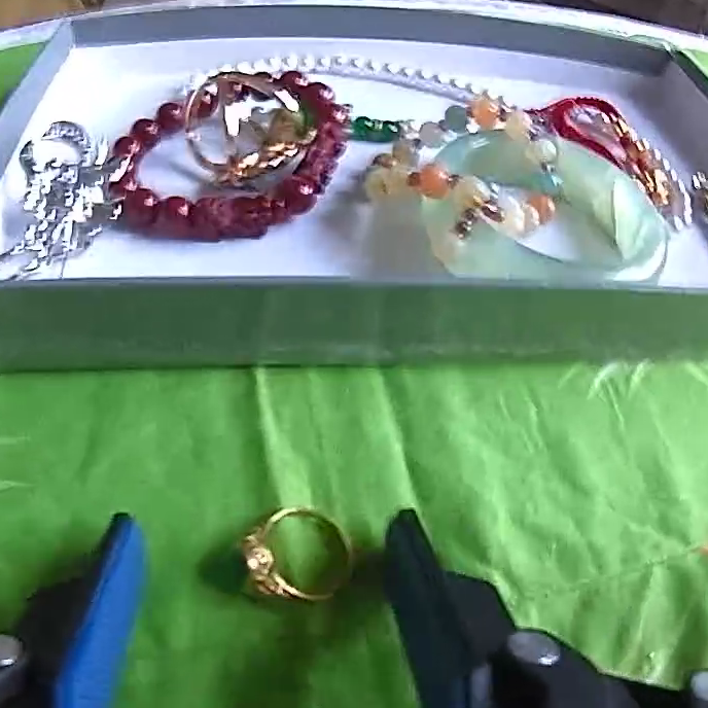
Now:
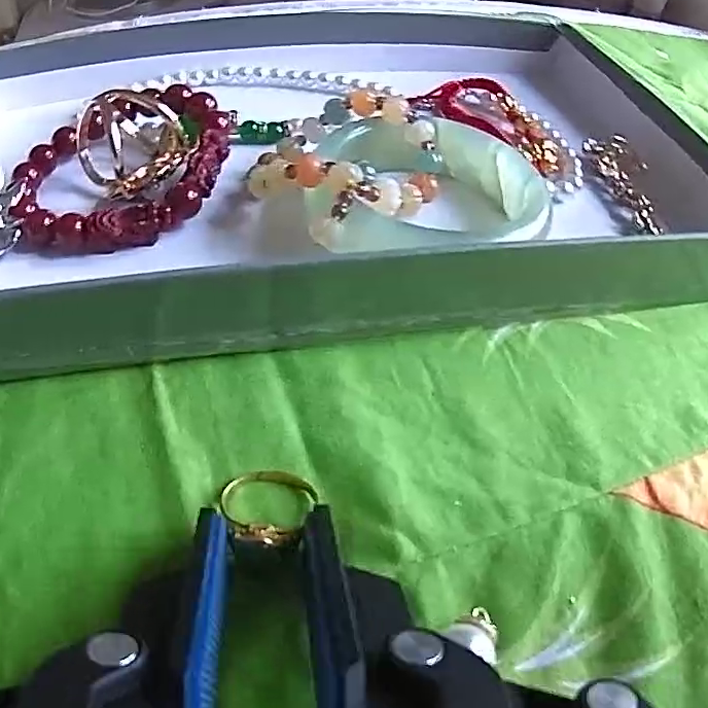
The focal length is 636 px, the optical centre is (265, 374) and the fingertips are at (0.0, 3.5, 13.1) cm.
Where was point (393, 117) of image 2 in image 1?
[516, 132]
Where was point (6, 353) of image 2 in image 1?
[101, 340]
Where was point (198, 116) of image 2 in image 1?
[312, 107]
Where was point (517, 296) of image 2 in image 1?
[625, 336]
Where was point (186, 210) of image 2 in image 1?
[298, 206]
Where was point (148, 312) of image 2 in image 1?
[255, 312]
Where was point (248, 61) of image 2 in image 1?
[360, 52]
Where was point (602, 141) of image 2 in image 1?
out of view
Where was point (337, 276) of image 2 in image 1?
[455, 296]
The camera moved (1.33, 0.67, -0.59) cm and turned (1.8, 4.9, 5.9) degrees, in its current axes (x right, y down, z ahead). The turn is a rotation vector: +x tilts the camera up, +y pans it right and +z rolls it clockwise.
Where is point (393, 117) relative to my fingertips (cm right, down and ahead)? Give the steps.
Match in image 1: (516, 132)
Lens distortion: too large to triangulate
Depth ~ 19.4 cm
Right of the camera ~ 4.2 cm
Down from the camera ~ -8.4 cm
Offset = (right, down, depth) - fingertips = (4.2, -8.4, 19.4) - (0.0, 3.5, 13.1) = (4.2, -11.9, 6.3) cm
Would the fingertips close on that exact spot? no
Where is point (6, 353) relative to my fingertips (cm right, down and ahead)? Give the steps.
Match in image 1: (101, 340)
Lens distortion: too large to triangulate
Depth ~ 14.9 cm
Right of the camera ~ -6.5 cm
Down from the camera ~ -0.5 cm
Offset = (right, down, depth) - fingertips = (-6.5, -0.5, 14.9) - (0.0, 3.5, 13.1) = (-6.5, -4.0, 1.8) cm
Would the fingertips close on that exact spot? no
